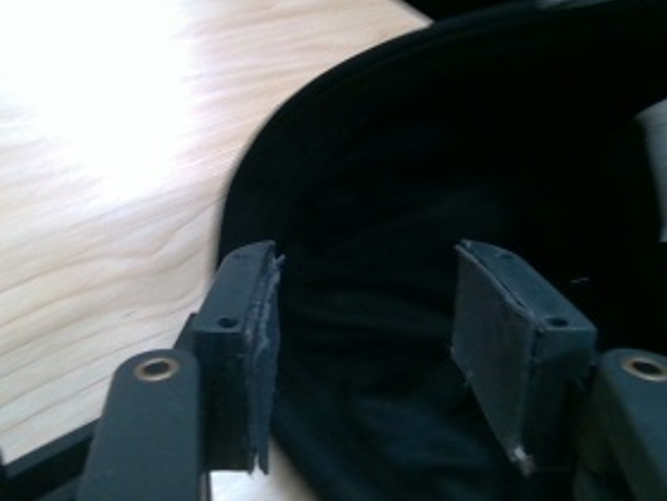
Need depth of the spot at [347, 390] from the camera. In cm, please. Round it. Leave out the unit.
19
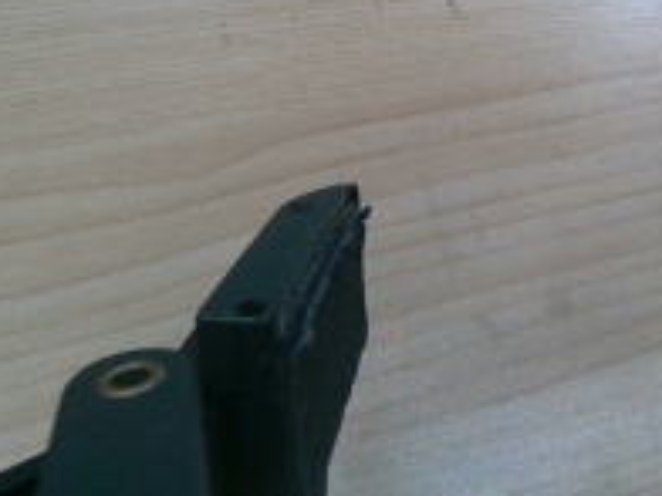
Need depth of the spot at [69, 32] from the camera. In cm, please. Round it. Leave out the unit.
21
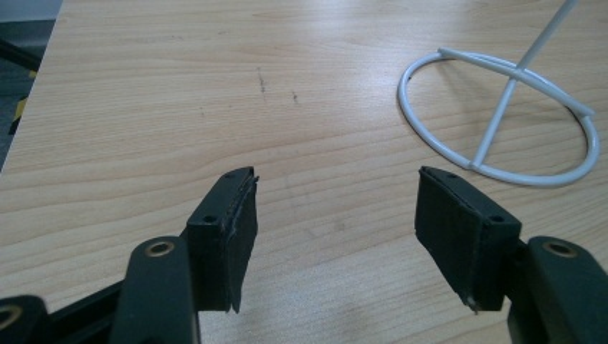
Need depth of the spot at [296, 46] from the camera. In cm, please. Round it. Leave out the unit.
26
